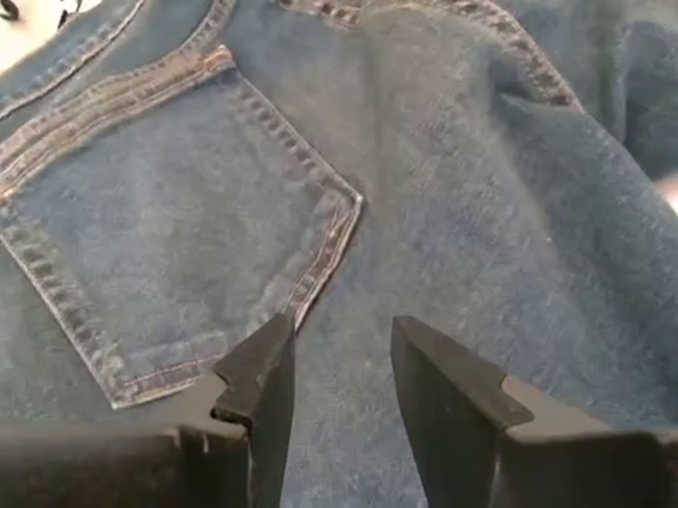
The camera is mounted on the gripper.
From the viewpoint of this photo, the surface at (x=588, y=361) is 17.3 cm away.
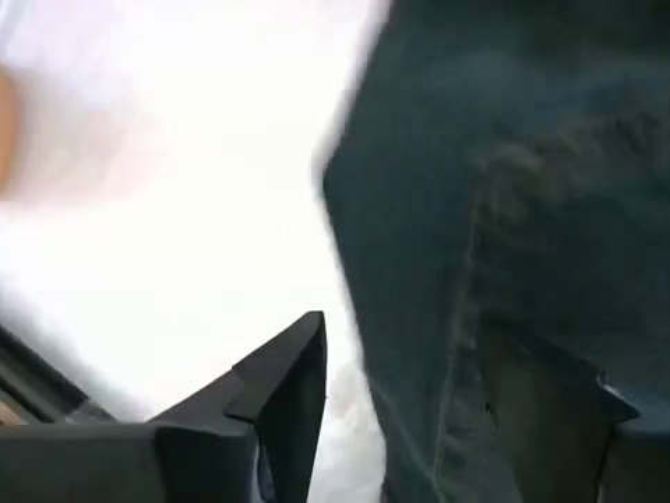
From the viewpoint of this photo, the surface at (x=346, y=428) is 20.7 cm away.
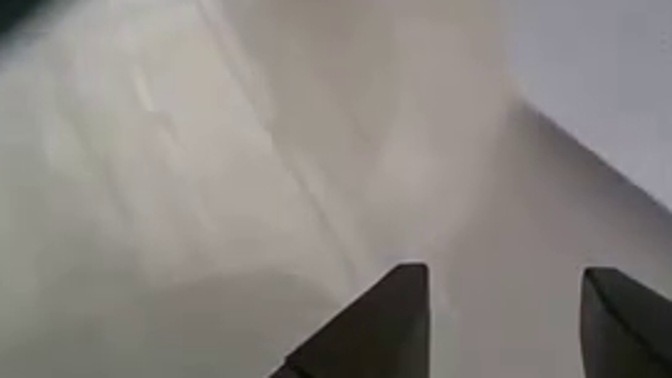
From the viewpoint of this photo, the surface at (x=431, y=263) is 33.4 cm away.
